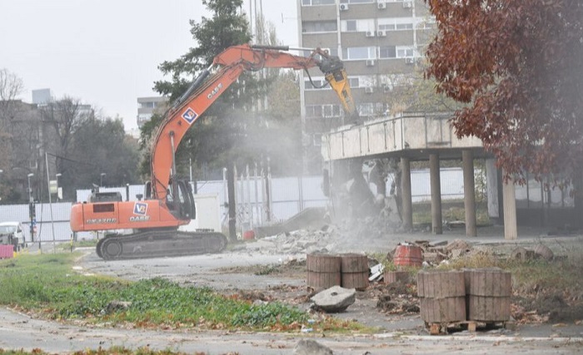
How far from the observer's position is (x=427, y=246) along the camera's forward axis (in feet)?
100

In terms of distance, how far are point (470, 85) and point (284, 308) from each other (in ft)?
21.3

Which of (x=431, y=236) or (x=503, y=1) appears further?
(x=431, y=236)

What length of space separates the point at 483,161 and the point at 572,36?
140 ft

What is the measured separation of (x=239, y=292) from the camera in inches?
995

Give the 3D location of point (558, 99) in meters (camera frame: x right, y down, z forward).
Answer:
(5.13, -1.50, 21.31)

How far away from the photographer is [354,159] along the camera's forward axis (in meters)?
51.8

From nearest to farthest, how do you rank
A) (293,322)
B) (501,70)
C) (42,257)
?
1. (293,322)
2. (501,70)
3. (42,257)

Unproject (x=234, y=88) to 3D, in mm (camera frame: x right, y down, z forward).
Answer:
(-2881, -4501, 56031)

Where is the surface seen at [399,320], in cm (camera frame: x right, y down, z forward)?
(184, 245, 1894)

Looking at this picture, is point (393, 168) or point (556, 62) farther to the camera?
point (393, 168)

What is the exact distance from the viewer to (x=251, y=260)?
131ft

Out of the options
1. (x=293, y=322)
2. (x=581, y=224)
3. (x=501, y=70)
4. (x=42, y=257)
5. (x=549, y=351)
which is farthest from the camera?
(x=42, y=257)

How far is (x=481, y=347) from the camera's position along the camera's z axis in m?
14.7

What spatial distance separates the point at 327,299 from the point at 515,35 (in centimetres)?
606

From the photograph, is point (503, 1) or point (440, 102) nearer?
point (503, 1)

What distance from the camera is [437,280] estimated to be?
17.0 metres

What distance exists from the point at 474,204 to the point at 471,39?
20.3m

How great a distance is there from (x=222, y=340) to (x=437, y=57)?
859cm

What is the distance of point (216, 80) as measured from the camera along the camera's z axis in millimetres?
46750

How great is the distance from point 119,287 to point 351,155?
2131 cm

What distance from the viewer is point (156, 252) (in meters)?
46.0

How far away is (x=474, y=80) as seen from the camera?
22422 mm
